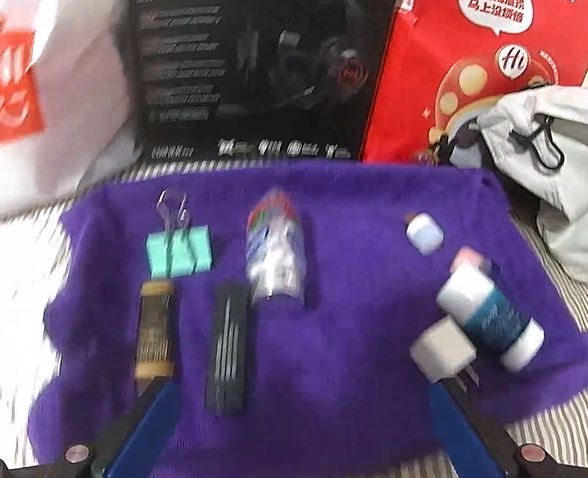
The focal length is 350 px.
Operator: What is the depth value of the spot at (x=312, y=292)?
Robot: 0.223 m
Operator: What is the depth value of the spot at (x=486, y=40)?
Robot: 0.222 m
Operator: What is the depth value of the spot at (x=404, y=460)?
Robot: 0.149 m
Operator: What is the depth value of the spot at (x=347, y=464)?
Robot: 0.145 m
